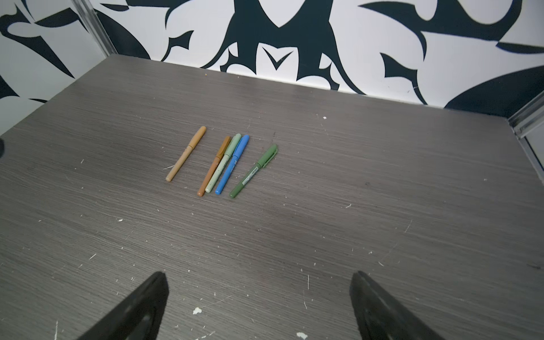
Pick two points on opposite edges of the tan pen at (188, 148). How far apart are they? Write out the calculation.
True span ~ 13.8 cm
Edges: (167, 181), (204, 126)
Span in pixels = sqrt((204 - 167)**2 + (181 - 126)**2) = 66 px
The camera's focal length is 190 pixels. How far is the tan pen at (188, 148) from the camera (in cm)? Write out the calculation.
Depth = focal length * true span / span in pixels = 190 * 13.8 / 66 = 39.7 cm
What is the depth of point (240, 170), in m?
0.373
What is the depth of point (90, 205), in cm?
34.1
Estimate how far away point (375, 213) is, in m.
0.320
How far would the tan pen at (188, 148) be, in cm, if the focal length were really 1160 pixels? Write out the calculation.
Depth = focal length * true span / span in pixels = 1160 * 13.8 / 66 = 242.5 cm
